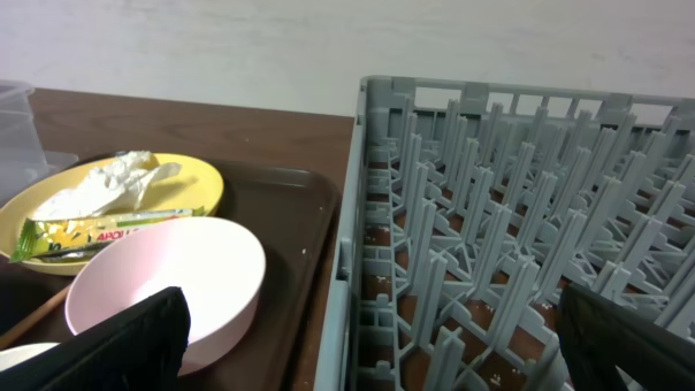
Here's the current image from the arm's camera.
**Question:** Splitting the image down the middle and listing items per half, on which half's list, right or left, does the plate at <190, 190> not appear?
**Answer:** Right

**Question:** Judging by the camera image, is 'the gripper is not to the left of the wooden chopstick at <27, 323>' false or true?
**Answer:** True

**Question:** Which half of a non-mirrored copy of this photo contains the wooden chopstick at <27, 323>, left or right?
**Answer:** Left

